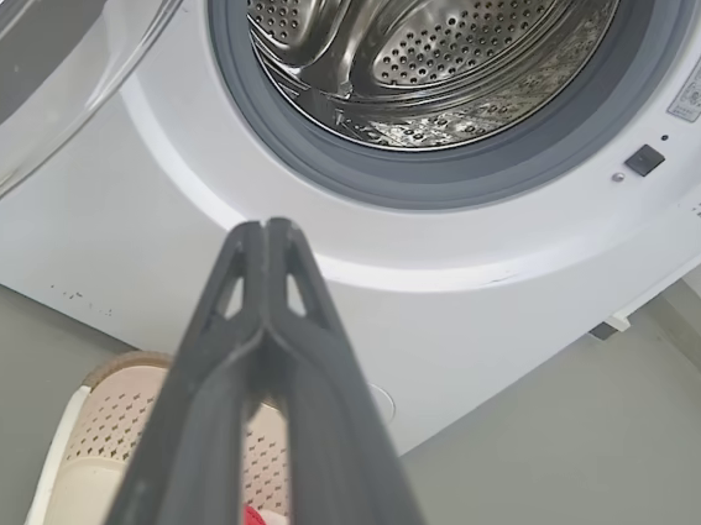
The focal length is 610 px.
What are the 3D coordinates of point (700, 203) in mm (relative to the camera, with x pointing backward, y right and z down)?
(-518, 281, -49)

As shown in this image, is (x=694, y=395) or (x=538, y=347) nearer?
(x=538, y=347)

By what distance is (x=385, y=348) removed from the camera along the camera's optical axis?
63.8 centimetres

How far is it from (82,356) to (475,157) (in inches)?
17.65

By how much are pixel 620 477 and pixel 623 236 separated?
75.8cm

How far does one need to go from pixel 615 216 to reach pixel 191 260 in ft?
1.239

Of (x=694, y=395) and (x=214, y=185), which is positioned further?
(x=694, y=395)

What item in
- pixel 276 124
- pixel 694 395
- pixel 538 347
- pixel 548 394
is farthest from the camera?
pixel 694 395

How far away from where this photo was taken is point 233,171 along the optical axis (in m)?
0.520

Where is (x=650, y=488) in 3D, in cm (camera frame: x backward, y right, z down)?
(-119.0, 53.6, 40.4)

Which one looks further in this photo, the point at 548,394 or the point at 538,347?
the point at 548,394

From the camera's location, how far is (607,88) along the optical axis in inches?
19.02

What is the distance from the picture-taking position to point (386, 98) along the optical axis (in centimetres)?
86.3

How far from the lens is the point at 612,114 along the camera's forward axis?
1.606ft

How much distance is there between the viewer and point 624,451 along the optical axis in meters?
1.221

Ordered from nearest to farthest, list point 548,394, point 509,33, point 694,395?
point 509,33
point 548,394
point 694,395

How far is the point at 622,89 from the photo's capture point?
1.561ft

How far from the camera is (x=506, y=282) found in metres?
0.576

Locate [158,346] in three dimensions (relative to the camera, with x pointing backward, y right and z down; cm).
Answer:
(-64.5, -20.5, 9.1)

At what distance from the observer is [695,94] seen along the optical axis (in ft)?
1.564

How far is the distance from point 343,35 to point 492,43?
201mm

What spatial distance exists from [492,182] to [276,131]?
0.189 meters

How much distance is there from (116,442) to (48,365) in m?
0.115
